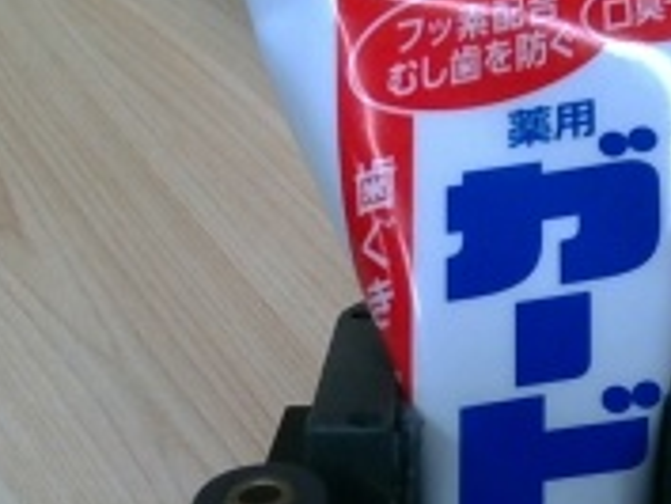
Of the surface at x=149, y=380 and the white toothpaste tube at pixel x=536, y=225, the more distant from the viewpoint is the surface at x=149, y=380.
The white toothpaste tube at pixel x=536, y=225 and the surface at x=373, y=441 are 2.4 cm apart.
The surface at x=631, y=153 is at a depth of 7.1 cm.
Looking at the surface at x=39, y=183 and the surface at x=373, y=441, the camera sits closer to the surface at x=373, y=441.
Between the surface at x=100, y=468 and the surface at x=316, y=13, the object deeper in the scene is the surface at x=100, y=468.
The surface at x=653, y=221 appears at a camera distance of 7.2 cm.
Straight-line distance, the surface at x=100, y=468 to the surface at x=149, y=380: 2.4 cm.
